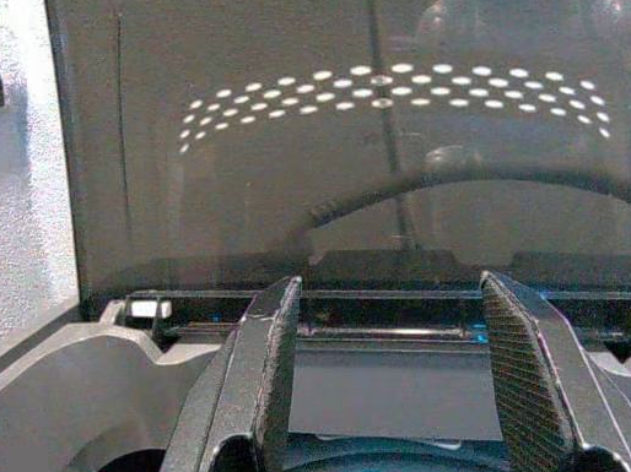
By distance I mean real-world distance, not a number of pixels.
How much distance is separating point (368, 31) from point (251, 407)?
0.906ft

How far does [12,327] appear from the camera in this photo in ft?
1.687

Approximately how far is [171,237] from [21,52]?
0.311m

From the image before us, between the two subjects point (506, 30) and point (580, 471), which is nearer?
point (580, 471)

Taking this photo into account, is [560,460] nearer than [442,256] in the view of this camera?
Yes

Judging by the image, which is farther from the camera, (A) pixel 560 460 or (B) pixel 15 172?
(B) pixel 15 172

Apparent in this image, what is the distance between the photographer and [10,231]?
51.0 cm

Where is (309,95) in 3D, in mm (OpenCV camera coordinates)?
(-4, -90, 319)

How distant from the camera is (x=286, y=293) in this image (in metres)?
0.100

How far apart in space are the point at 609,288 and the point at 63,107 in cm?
38.6

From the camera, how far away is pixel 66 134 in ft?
1.168

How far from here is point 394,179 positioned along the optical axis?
323 mm

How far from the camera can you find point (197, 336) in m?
0.343

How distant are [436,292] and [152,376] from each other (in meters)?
0.192

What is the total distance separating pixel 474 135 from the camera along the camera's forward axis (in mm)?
306

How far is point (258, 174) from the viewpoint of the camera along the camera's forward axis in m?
0.340

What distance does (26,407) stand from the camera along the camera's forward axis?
29.5 cm

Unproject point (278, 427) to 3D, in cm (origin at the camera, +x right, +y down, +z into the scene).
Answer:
(-0.6, 3.1, 8.2)

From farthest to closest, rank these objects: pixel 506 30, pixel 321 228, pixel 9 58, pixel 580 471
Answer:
pixel 9 58 → pixel 321 228 → pixel 506 30 → pixel 580 471

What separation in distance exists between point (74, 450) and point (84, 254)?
0.134 m

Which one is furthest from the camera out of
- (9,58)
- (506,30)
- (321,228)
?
(9,58)

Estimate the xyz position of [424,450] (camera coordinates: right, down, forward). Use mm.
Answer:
(79, 156, 362)

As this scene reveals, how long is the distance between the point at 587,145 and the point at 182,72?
25.9 cm
